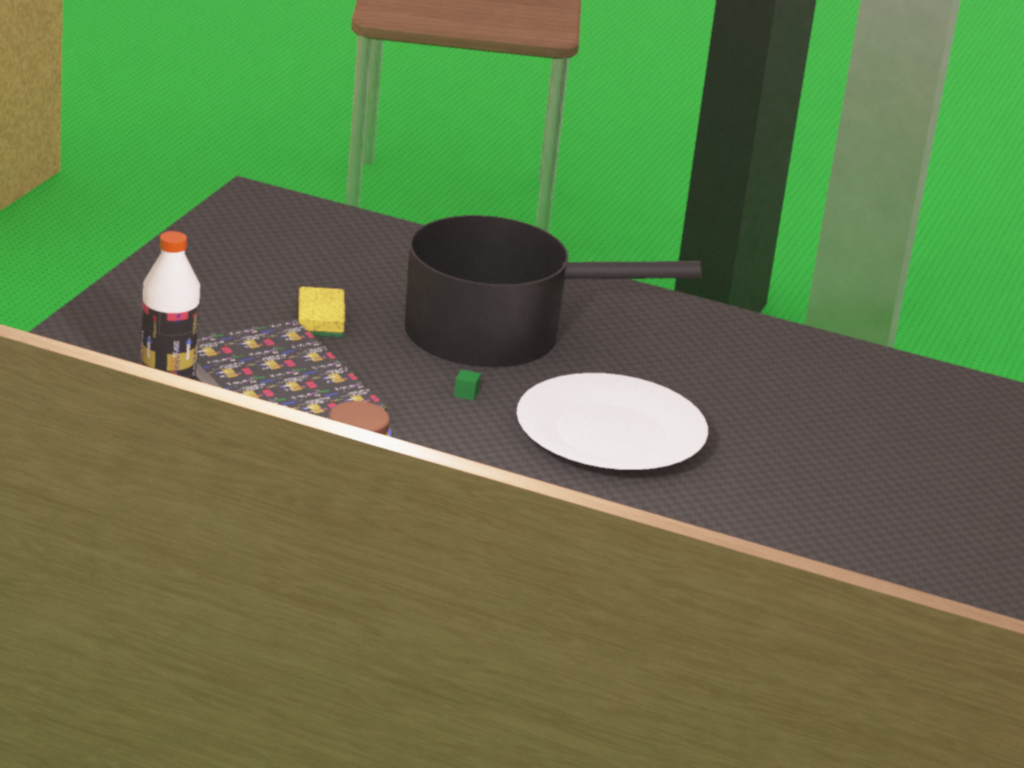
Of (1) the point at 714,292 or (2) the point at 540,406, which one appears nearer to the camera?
(2) the point at 540,406

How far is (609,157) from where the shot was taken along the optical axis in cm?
555.6

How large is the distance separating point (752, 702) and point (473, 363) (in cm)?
91.1

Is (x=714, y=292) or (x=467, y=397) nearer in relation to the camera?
(x=467, y=397)

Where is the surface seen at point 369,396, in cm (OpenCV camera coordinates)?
(-16.8, 1.5, 299.8)

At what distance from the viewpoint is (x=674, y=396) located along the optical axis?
3.08 m

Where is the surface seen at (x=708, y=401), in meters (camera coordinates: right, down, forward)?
(0.242, 0.022, 3.119)

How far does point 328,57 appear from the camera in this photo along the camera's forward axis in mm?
5908

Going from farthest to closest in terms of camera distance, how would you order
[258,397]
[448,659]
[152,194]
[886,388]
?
[152,194] > [886,388] > [258,397] > [448,659]

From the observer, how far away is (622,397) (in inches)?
121.58

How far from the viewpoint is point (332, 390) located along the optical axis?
3002 mm

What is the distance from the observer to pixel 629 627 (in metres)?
2.34

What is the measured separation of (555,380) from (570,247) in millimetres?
2065

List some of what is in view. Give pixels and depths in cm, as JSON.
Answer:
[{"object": "sponge", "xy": [322, 311], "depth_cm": 317.4}, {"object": "bottle", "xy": [171, 311], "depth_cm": 292.6}]

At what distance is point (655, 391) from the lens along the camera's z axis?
10.150ft

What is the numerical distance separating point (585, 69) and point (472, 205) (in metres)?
0.86

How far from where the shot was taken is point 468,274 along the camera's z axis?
328.9cm

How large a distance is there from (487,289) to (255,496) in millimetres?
712
